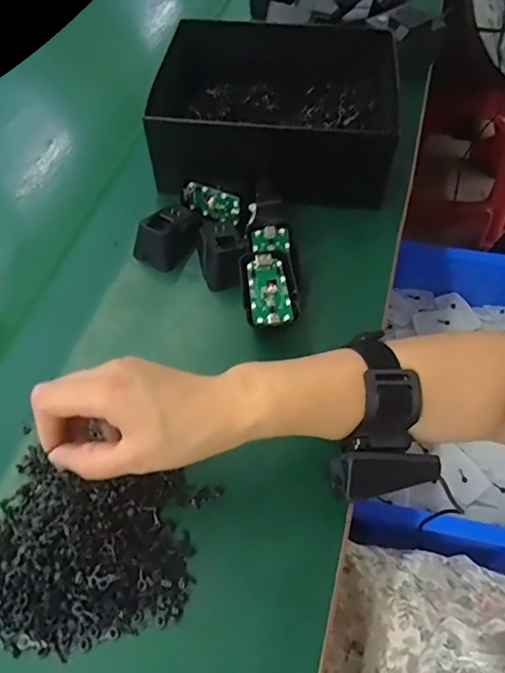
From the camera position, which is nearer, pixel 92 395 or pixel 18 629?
pixel 92 395

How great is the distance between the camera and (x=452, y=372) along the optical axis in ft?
1.038

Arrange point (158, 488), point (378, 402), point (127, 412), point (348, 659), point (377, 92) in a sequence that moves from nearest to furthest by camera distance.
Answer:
point (127, 412) → point (378, 402) → point (158, 488) → point (348, 659) → point (377, 92)

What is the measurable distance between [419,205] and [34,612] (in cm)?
120.1

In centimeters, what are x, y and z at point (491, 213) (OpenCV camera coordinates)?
(59.1, -30.5, 127.0)

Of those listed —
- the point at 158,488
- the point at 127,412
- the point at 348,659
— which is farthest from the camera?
the point at 348,659

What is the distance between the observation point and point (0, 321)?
1.486 feet

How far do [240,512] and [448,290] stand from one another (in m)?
0.541

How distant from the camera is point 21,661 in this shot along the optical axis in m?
0.307

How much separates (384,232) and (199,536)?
0.317 meters

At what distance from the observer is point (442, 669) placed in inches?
14.04

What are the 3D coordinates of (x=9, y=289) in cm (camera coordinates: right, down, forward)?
(-22.1, -4.3, 46.8)

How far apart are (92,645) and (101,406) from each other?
0.153m

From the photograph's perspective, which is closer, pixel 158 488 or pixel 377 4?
pixel 158 488

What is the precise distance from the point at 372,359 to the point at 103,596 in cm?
22.5

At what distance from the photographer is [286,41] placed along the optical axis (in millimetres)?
568

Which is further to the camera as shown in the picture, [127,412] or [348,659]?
[348,659]

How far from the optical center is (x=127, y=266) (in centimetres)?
47.5

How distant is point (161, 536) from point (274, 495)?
8.2 centimetres

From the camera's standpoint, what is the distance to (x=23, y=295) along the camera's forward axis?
1.531ft

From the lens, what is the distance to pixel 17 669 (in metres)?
0.305

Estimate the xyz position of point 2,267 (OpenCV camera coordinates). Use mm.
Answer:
(-234, -64, 479)

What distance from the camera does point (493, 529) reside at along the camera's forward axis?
1.689 feet
